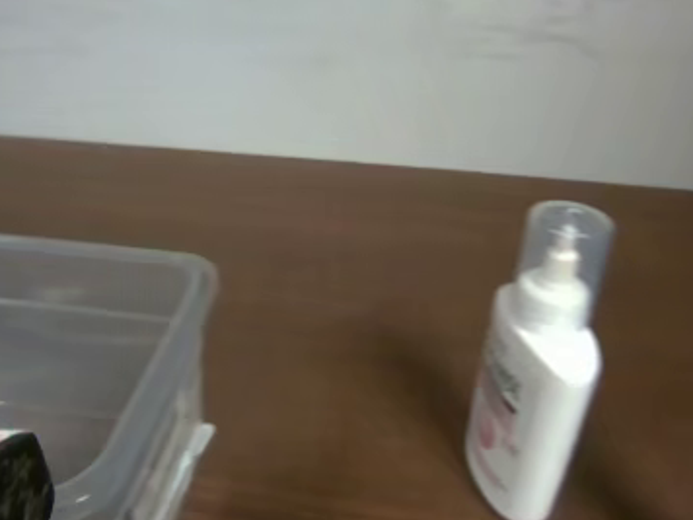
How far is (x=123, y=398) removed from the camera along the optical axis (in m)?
0.314

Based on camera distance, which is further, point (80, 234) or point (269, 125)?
point (269, 125)

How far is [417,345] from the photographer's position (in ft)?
1.275

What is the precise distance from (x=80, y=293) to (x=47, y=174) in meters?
0.347

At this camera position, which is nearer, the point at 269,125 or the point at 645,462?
the point at 645,462

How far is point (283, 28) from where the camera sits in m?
0.563

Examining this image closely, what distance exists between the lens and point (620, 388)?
1.190 ft

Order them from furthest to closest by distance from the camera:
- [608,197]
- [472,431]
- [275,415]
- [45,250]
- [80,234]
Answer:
[608,197] > [80,234] > [275,415] > [472,431] > [45,250]

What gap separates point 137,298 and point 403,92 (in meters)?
0.379

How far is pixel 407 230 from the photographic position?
50.9 cm

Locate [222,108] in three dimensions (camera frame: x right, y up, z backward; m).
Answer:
(-0.120, 0.147, -0.608)

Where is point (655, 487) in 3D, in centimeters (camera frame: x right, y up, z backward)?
(14.8, -11.0, -30.5)

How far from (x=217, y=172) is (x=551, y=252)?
1.363 feet

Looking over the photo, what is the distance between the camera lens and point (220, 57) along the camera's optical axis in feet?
1.912

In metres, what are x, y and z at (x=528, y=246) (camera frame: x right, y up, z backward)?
(0.070, 0.005, -0.241)

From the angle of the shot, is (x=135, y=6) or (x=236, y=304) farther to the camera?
(x=135, y=6)

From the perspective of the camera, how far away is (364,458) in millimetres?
313

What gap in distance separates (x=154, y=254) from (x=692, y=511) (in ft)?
0.735

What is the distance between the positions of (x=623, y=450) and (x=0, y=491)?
12.40 inches

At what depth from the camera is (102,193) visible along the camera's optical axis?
0.543 metres

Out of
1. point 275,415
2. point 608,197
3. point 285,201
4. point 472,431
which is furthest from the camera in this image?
point 608,197

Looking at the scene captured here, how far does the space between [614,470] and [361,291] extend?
0.628 ft

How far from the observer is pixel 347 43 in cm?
56.4
